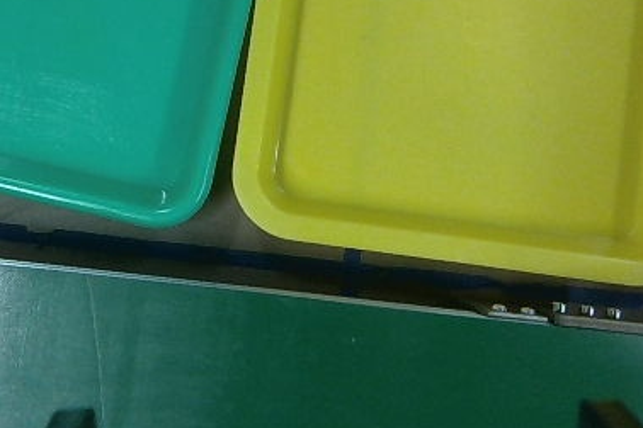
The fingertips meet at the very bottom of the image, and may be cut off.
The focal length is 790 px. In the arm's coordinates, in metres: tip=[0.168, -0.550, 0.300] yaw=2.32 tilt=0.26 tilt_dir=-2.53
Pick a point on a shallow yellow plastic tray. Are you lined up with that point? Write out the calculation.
Shallow yellow plastic tray: at (483, 60)
Where the gripper would land: (285, 323)
Error right in the picture ≈ 0.124 m
Error up in the picture ≈ 0.145 m
Picture right, in the arm's axes = (cos(yaw), sin(yaw)) = (cos(2.32), sin(2.32)) = (-0.681, 0.732)
Picture up, in the arm's axes = (-sin(yaw), cos(yaw)) = (-0.732, -0.681)
Move = error right × picture right + error up × picture up = 0.124 × (-0.681, 0.732) + 0.145 × (-0.732, -0.681) = (-0.191, -0.008) m
Goal = tip + move = (0.168, -0.550) + (-0.191, -0.008) = (-0.023, -0.558) m
Distance to move = √((-0.191)² + (-0.008)²) = 0.191 m
Lined up (within 0.02 m)? 0.191 ≥ 0.02, so no
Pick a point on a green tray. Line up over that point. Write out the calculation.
Green tray: at (19, 14)
Where the gripper would land: (285, 323)
Error right in the picture ≈ -0.149 m
Error up in the picture ≈ 0.175 m
Picture right, in the arm's axes = (cos(yaw), sin(yaw)) = (cos(2.32), sin(2.32)) = (-0.681, 0.732)
Picture up, in the arm's axes = (-sin(yaw), cos(yaw)) = (-0.732, -0.681)
Move = error right × picture right + error up × picture up = -0.149 × (-0.681, 0.732) + 0.175 × (-0.732, -0.681) = (-0.027, -0.228) m
Goal = tip + move = (0.168, -0.550) + (-0.027, -0.228) = (0.141, -0.778) m
Distance to move = √((-0.027)² + (-0.228)²) = 0.230 m
Lined up before the move (within 0.02 m)? 0.230 ≥ 0.02, so no
